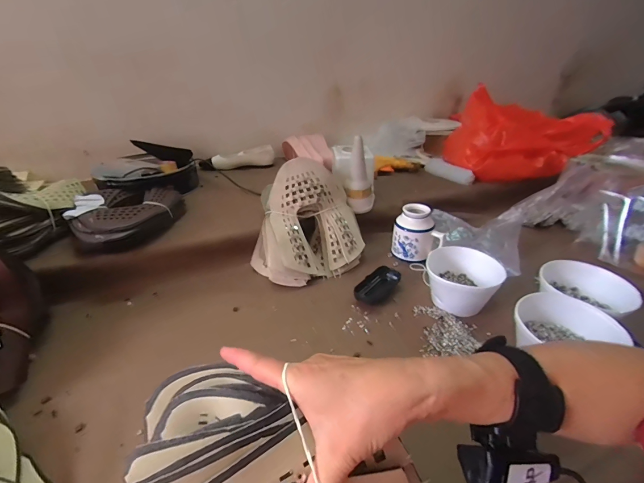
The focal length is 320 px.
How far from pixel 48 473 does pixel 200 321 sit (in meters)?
0.26

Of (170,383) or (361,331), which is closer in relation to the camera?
(170,383)

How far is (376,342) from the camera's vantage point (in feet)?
1.71

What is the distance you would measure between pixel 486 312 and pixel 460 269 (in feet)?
0.32

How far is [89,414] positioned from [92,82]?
0.91 metres

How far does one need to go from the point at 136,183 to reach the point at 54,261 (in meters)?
0.27

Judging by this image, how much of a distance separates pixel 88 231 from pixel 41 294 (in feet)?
0.43

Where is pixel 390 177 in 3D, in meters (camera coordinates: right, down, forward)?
(0.215, -0.200, 1.001)

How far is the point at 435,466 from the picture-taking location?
1.122 feet

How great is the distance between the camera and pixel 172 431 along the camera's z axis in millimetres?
280

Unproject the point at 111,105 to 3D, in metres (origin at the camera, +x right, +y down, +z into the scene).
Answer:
(-0.626, -0.404, 0.947)

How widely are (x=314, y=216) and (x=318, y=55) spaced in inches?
28.03

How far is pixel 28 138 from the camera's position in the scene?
0.91 m

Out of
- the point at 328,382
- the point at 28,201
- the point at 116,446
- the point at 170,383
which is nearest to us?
the point at 328,382

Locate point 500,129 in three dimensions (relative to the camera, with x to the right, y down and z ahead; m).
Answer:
(0.521, -0.328, 0.934)

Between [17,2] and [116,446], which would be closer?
[116,446]

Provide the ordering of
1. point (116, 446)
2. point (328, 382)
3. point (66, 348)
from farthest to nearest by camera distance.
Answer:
1. point (66, 348)
2. point (116, 446)
3. point (328, 382)

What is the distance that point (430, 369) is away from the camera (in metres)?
0.22

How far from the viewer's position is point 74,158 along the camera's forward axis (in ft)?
3.16

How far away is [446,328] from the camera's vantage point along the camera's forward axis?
0.54 m

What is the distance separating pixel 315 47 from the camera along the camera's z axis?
43.93 inches

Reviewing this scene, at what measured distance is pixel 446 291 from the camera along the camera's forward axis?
21.50 inches
